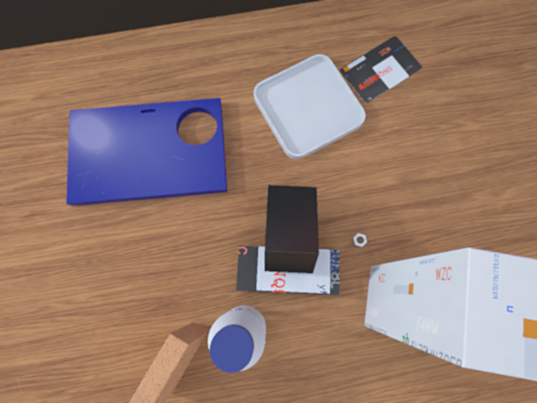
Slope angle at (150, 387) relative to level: 0 degrees
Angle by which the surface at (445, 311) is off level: 90 degrees
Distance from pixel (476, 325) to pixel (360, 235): 20 centimeters
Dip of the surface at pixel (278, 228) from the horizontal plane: 20 degrees
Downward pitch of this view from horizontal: 77 degrees
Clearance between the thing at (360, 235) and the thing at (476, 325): 2 centimeters
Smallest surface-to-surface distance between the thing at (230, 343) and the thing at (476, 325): 10 centimeters
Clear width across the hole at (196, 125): 5 centimeters
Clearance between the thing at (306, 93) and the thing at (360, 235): 10 centimeters
